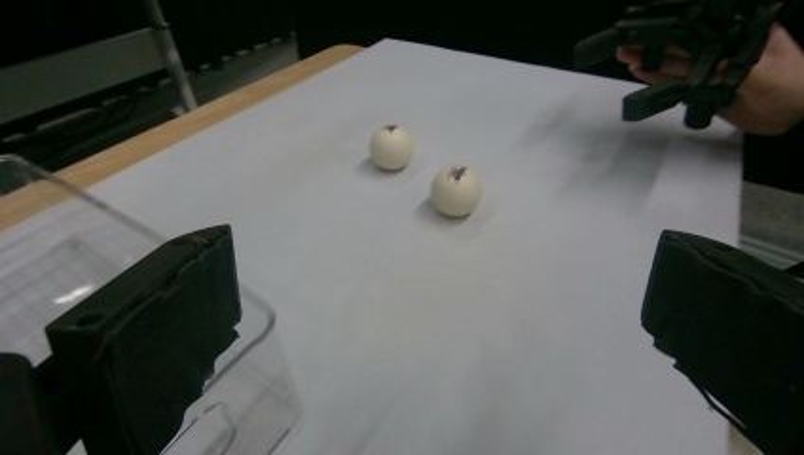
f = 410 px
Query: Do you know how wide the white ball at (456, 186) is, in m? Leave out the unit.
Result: 0.039
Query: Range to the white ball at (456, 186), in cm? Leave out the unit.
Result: 30.9
